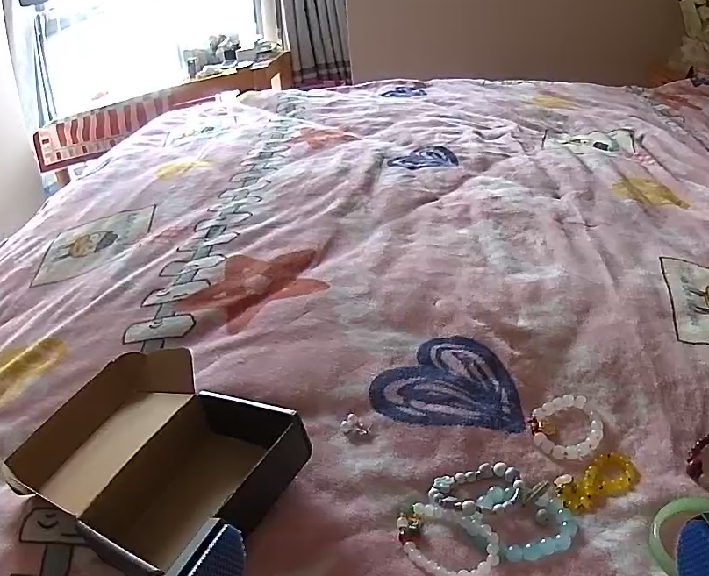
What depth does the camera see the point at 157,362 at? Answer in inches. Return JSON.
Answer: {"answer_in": 17.9}
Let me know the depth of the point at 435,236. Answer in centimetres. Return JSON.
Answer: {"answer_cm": 66.1}
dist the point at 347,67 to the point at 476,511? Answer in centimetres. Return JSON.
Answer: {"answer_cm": 250.8}
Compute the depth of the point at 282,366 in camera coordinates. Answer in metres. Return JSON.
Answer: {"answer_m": 0.473}
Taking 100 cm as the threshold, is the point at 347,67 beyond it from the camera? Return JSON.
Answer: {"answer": true}
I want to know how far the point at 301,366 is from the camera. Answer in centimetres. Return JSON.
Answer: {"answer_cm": 47.0}
